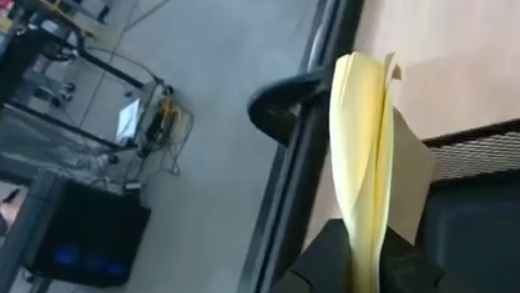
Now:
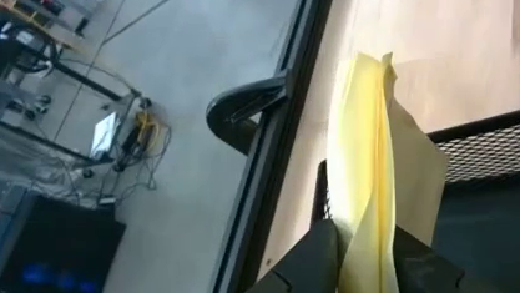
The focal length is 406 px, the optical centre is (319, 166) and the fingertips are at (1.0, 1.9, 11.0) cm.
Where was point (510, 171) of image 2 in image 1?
out of view
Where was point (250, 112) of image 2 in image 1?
[290, 105]
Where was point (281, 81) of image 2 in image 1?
[320, 75]
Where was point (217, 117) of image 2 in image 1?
[259, 109]
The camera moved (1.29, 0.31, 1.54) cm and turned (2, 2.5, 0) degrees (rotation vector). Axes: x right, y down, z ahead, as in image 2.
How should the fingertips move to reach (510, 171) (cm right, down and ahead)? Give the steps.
Match in image 1: out of view, so can't triangulate
Estimated depth ≈ 16.4 cm
Right of the camera = (x - centre x) * depth / focal length = (510 - 319) * 16.4 / 406 = 7.7 cm
Down from the camera = (y - centre y) * depth / focal length = (171 - 166) * 16.4 / 406 = 0.2 cm
Offset = (right, down, depth) - fingertips = (7.7, 0.2, 16.4) - (1.0, 1.9, 11.0) = (6.7, -1.7, 5.4) cm
Between the fingers? no
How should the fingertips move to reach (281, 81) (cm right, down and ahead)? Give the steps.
Match in image 1: (320, 75)
Lens distortion: small
Without the rotation = (320, 75) rotated by (-2, -2.5, 0) degrees = (302, 90)
Parallax in x = 302 - 281 = 21 px
Pixels from centre = 302 - 319 = -17 px
Depth = (focal length * move right - pixels from centre * move ahead) / parallax = (406 * 1.29 - (-17) * 1.54) / 21 = (523.74 - (-26.18)) / 21 = 549.92 / 21 = 26.2 cm
Right of the camera = (x - centre x) * depth / focal length = (281 - 319) * 26.2 / 406 = -2.5 cm
Down from the camera = (y - centre y) * depth / focal length = (81 - 166) * 26.2 / 406 = -5.5 cm
Offset = (right, down, depth) - fingertips = (-2.5, -5.5, 26.2) - (1.0, 1.9, 11.0) = (-3.5, -7.4, 15.2) cm
Between the fingers? no
